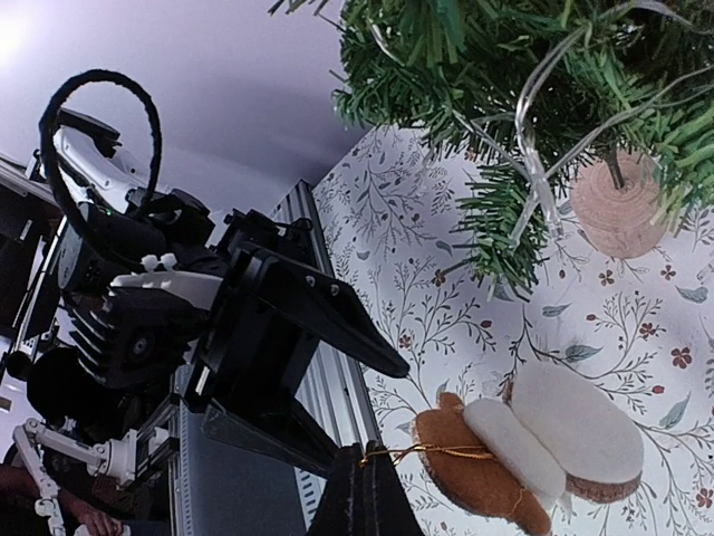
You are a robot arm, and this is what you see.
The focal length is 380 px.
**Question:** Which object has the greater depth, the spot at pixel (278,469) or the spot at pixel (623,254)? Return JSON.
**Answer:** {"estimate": "spot at pixel (278,469)"}

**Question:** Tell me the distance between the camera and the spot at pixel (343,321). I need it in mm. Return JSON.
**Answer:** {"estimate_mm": 168}

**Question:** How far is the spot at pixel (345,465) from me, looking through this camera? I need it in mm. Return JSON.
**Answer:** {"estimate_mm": 79}

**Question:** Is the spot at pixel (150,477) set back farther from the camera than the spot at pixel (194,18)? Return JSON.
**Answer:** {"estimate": true}

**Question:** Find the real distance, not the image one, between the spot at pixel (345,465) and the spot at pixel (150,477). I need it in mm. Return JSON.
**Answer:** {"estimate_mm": 996}

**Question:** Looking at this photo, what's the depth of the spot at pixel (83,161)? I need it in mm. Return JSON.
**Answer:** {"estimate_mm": 305}

